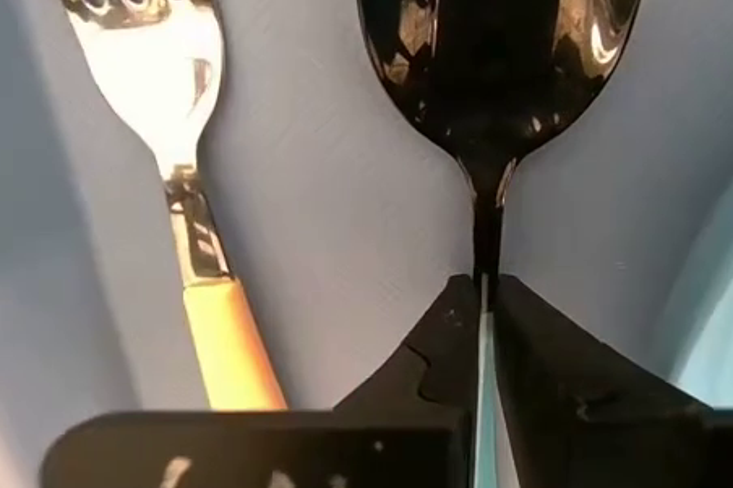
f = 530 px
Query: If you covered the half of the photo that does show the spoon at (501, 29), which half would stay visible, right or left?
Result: left
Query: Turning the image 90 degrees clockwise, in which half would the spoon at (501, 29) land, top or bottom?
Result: bottom
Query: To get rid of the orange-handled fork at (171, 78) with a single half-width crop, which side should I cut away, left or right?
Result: left
